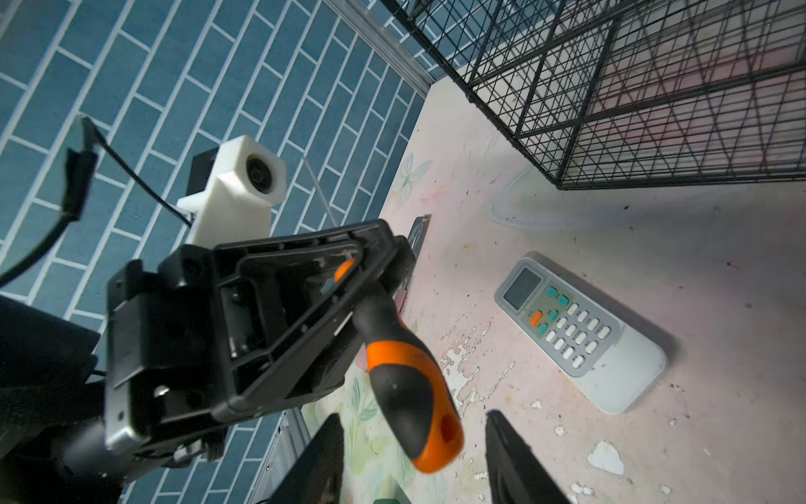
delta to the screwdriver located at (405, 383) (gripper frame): Left by 0.0 inches, up by 0.7 inches and forward by 0.0 inches.
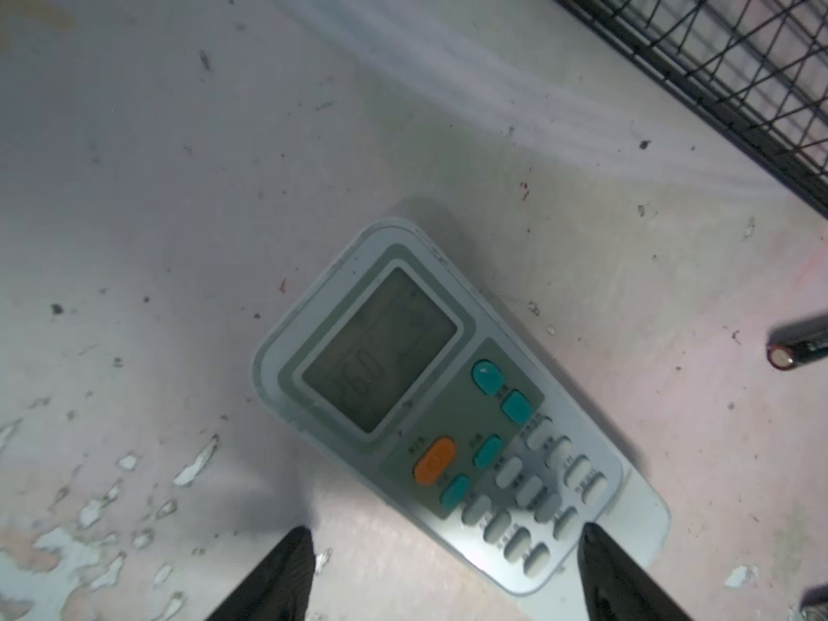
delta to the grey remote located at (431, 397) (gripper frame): Left by 0.1 inches, up by 1.2 inches and forward by 0.7 inches.
